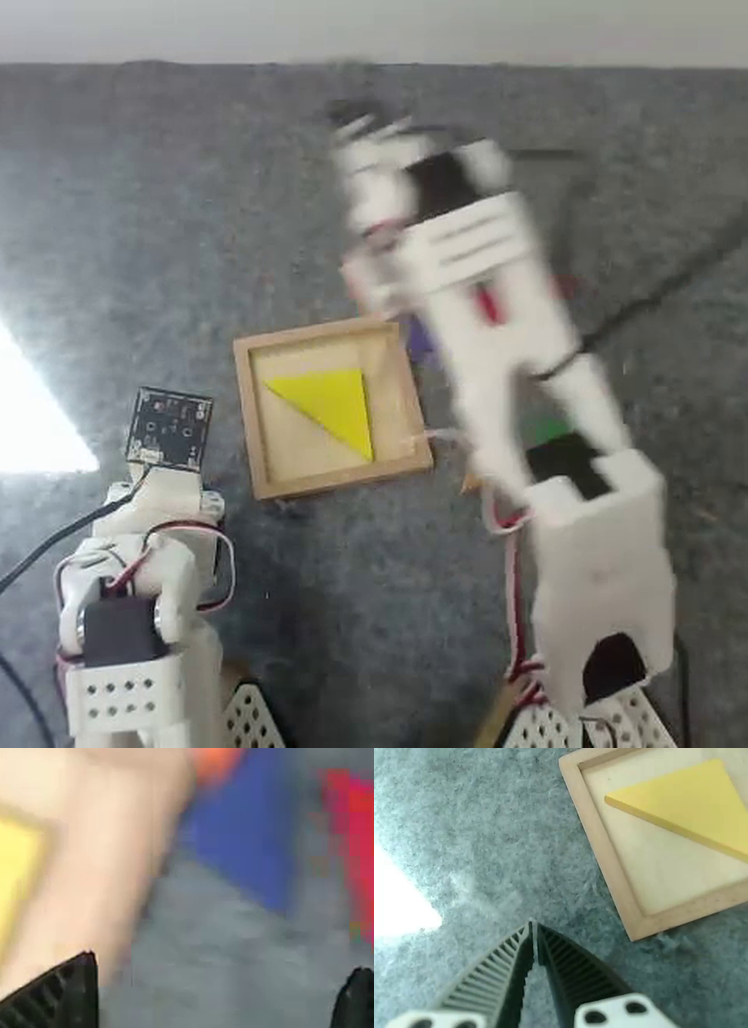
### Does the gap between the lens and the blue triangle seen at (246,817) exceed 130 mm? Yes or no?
yes

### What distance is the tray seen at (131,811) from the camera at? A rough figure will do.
200 mm

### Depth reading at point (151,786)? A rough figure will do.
196 mm

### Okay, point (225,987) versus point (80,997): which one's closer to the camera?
point (80,997)

